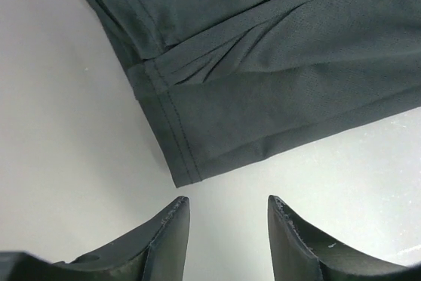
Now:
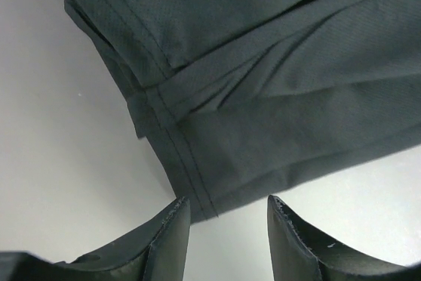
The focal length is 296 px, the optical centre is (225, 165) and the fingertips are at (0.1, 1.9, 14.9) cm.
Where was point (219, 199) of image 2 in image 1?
[203, 164]
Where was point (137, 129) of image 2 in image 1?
[135, 92]
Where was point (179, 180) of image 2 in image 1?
[168, 146]
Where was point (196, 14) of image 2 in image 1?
[188, 2]
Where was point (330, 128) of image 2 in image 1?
[297, 104]
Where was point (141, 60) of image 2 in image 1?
[142, 36]
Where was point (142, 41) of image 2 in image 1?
[143, 21]
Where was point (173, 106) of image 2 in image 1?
[166, 75]
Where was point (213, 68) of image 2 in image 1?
[200, 46]
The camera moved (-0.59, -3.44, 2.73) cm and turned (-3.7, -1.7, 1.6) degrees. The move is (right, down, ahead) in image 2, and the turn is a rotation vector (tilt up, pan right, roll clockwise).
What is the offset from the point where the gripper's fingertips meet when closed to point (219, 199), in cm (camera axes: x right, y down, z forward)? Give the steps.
Match in image 1: (203, 164)
Lens distortion: small
With the camera's turn undone = (203, 164) rotated by (3.7, 1.7, -1.6) degrees = (211, 145)
Shift in y = 145 - 199 = -54 px
Pixels from centre = 145 - 165 = -20 px
Depth = (focal length * move down - pixels from centre * move ahead) / shift = (296 * (-3.44) - (-20) * 2.73) / (-54) = (-1018.24 - (-54.6)) / (-54) = -963.64 / (-54) = 17.8 cm
Right of the camera = (x - centre x) * depth / focal length = (219 - 225) * 17.8 / 296 = -0.4 cm
Down from the camera = (y - centre y) * depth / focal length = (199 - 165) * 17.8 / 296 = 2.0 cm
Offset = (right, down, depth) - fingertips = (-0.4, 2.0, 17.8) - (0.1, 1.9, 14.9) = (-0.5, 0.1, 2.9) cm
Between the fingers? no
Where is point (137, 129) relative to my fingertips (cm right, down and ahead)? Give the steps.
Match in image 1: (135, 92)
Lens distortion: small
With the camera's turn undone = (135, 92) rotated by (3.7, 1.7, -1.6) degrees = (141, 75)
Shift in y = 75 - 129 = -54 px
Pixels from centre = 75 - 165 = -90 px
Depth = (focal length * move down - pixels from centre * move ahead) / shift = (296 * (-3.44) - (-90) * 2.73) / (-54) = (-1018.24 - (-245.7)) / (-54) = -772.54 / (-54) = 14.3 cm
Right of the camera = (x - centre x) * depth / focal length = (137 - 225) * 14.3 / 296 = -4.3 cm
Down from the camera = (y - centre y) * depth / focal length = (129 - 165) * 14.3 / 296 = -1.7 cm
Offset = (right, down, depth) - fingertips = (-4.3, -1.7, 14.3) - (0.1, 1.9, 14.9) = (-4.4, -3.6, -0.6) cm
Between the fingers? no
